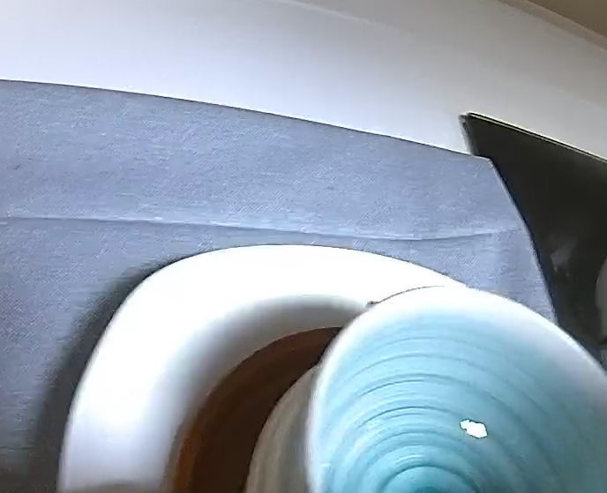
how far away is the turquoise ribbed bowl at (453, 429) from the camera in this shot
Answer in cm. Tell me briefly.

The depth is 18.7 cm.

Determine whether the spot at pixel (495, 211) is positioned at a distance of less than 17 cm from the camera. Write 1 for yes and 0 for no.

0

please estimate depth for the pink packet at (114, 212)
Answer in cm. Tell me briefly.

This image doesn't seem to have a pink packet in it.

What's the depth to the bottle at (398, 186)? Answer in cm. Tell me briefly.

The camera can't see the bottle from here.

